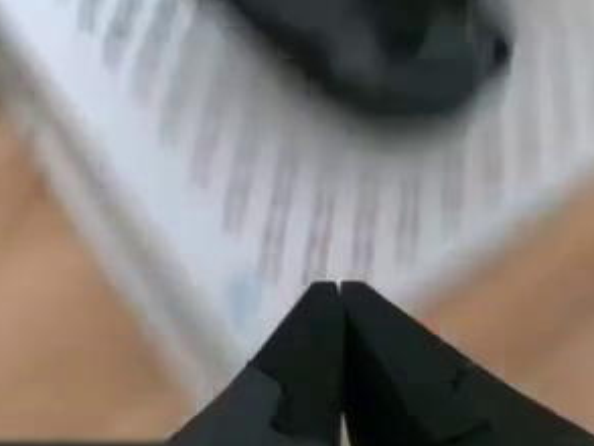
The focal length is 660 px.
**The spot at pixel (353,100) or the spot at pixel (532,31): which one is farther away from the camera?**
the spot at pixel (532,31)

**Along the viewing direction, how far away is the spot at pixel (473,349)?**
~31.2 centimeters

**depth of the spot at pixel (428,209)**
~17.9 centimeters

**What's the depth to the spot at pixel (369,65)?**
~18.0 centimeters

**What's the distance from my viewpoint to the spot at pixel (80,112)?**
~17.9 centimeters

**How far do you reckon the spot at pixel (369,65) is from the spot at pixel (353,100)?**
~1.1 centimeters

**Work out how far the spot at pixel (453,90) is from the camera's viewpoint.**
~18.6 centimeters

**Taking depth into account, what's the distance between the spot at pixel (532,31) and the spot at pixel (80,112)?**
~14.7 centimeters

